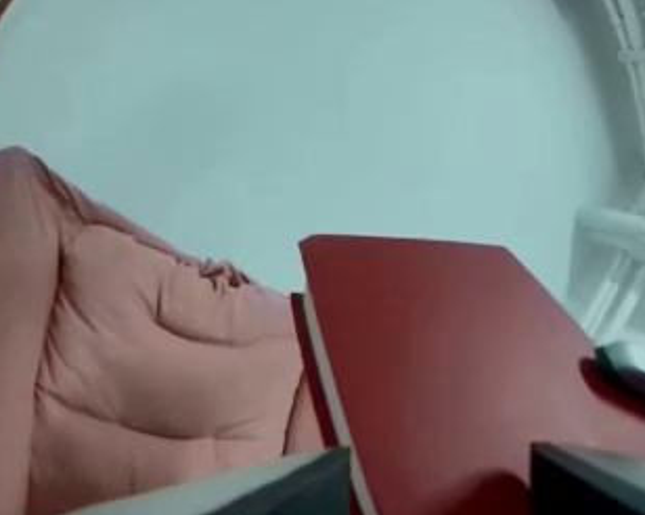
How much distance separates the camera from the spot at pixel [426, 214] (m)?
From the viewpoint of this photo, the spot at pixel [426, 214] is 1.350 metres away.
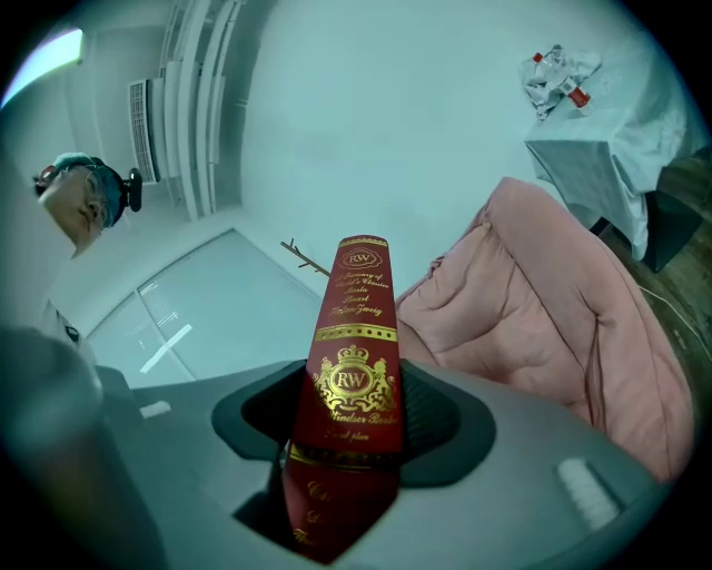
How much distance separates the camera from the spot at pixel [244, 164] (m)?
From the viewpoint of this photo, the spot at pixel [244, 164] is 1.374 metres away.
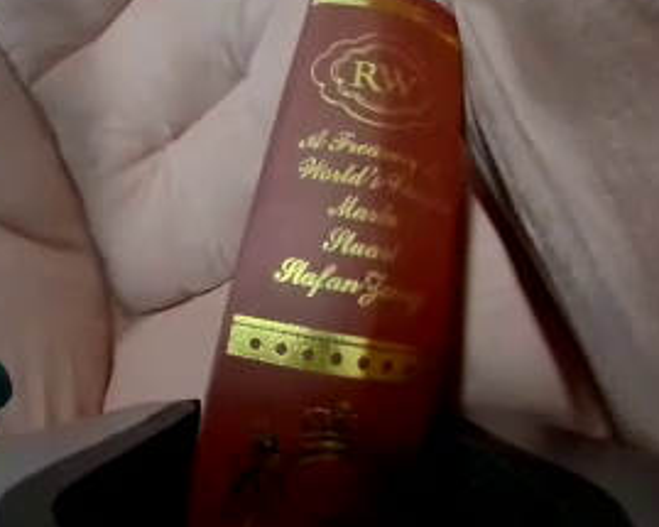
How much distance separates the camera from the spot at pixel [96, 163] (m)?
From the viewpoint of this photo, the spot at pixel [96, 163] is 0.332 metres away.
